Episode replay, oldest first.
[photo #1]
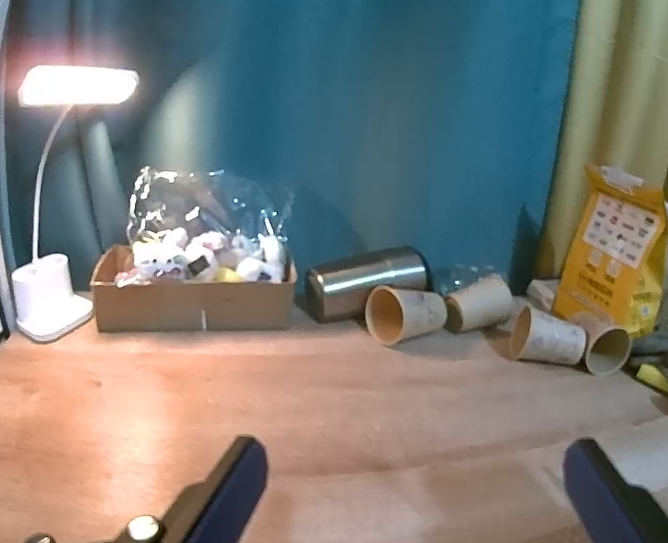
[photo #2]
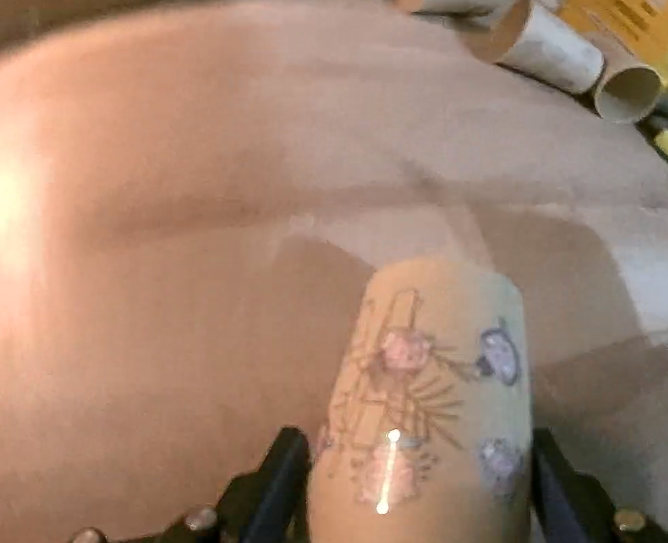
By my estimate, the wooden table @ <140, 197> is 0.189 metres from the camera.
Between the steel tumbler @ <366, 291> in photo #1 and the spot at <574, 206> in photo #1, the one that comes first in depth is the steel tumbler @ <366, 291> in photo #1.
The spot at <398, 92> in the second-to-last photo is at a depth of 0.542 metres.
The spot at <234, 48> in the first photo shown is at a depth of 0.473 metres.
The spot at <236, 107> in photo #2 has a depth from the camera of 0.229 metres.
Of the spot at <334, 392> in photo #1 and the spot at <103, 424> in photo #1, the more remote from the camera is the spot at <334, 392> in photo #1.
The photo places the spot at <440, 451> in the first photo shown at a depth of 0.335 metres.
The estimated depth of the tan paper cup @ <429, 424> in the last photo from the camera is 0.084 metres.
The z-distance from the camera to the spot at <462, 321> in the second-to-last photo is 0.527 metres.
